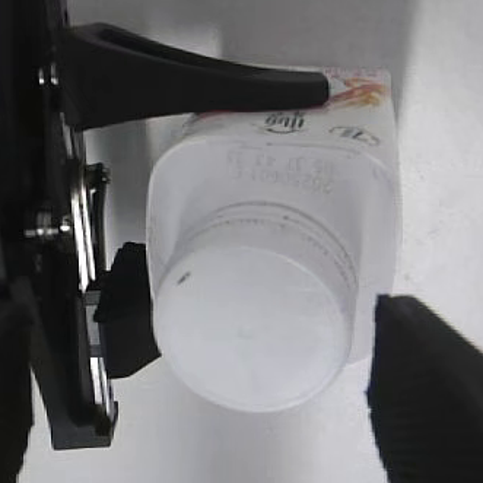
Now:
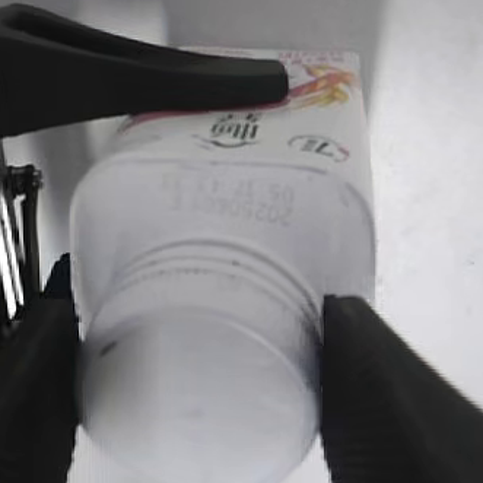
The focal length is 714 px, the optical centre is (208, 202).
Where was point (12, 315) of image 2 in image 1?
[84, 288]
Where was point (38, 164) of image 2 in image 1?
[106, 164]
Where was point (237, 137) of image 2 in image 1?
[287, 127]
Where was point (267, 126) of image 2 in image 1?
[312, 119]
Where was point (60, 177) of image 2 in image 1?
[122, 178]
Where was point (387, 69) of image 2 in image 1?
[415, 85]
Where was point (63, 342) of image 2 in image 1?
on the gripper
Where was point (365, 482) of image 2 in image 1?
on the gripper
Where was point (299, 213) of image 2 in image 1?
[339, 183]
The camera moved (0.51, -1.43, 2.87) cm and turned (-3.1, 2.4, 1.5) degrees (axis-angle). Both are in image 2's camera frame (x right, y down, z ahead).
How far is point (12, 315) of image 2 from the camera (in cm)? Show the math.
In image 1: (84, 288)
Lens distortion: small
Corrected for the turn = (84, 288) rotated by (3.1, -2.4, -1.5) degrees = (55, 253)
Disparity in y = 253 − 315 = -62 px
Pixels from centre = 253 − 202 = 51 px
Depth = (focal length × move down − pixels from centre × move ahead) / disparity = (714 × (-1.43) − 51 × 2.87) / (-62) = (-1021.02 − 146.37) / (-62) = -1167.39 / (-62) = 18.8 cm
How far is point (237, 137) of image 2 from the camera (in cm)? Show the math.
In image 1: (287, 127)
Lens distortion: small
Corrected for the turn = (287, 127) rotated by (3.1, -2.4, -1.5) degrees = (255, 86)
Disparity in y = 86 − 137 = -51 px
Pixels from centre = 86 − 202 = -116 px
Depth = (focal length × move down − pixels from centre × move ahead) / disparity = (714 × (-1.43) − (-116) × 2.87) / (-51) = (-1021.02 − (-332.92)) / (-51) = -688.1 / (-51) = 13.5 cm
